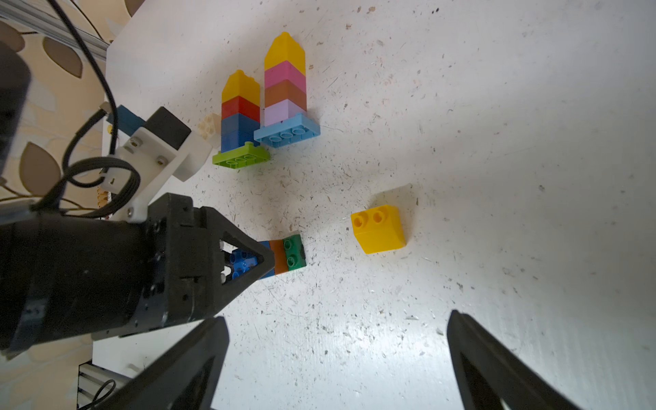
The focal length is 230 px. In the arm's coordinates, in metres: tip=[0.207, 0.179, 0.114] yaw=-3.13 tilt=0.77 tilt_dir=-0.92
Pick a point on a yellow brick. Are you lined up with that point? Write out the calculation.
Yellow brick: at (377, 222)
Where the gripper would land, going straight down: (401, 282)
Gap right in the image ~ -0.007 m
Gap up in the image ~ 0.044 m
Image right, in the arm's axes = (cos(yaw), sin(yaw)) = (cos(-3.13), sin(-3.13)) = (-1.000, -0.012)
Image up, in the arm's axes = (-sin(yaw), cos(yaw)) = (0.012, -1.000)
Move = gap right * image right + gap up * image up = -0.007 * (-1.000, -0.012) + 0.044 * (0.012, -1.000) = (0.008, -0.044) m
Goal = tip + move = (0.207, 0.179) + (0.008, -0.044) = (0.215, 0.135) m
Distance to move = sqrt(0.008**2 + (-0.044)**2) = 0.045 m
Lined up (within 0.02 m)? 0.045 >= 0.02, so no
